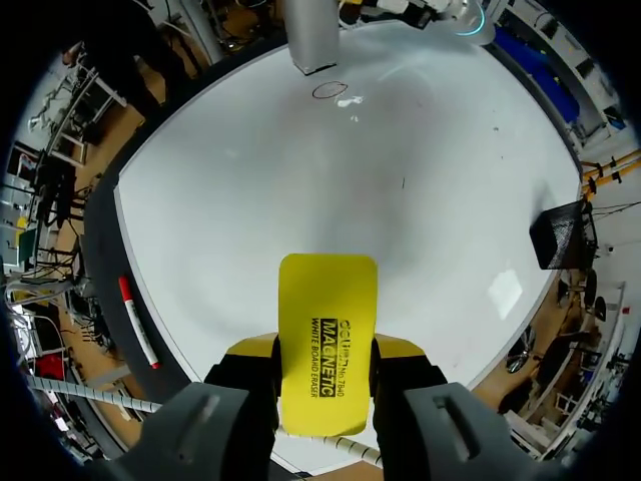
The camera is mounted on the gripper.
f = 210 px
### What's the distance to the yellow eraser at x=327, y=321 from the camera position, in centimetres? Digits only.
9.4

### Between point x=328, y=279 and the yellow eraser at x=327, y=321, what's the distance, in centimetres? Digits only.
2.0

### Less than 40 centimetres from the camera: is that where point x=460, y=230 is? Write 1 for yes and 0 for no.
1

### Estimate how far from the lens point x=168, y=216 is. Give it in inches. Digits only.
8.3

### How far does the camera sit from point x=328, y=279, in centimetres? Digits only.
10.0

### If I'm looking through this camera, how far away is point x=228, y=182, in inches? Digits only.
8.3

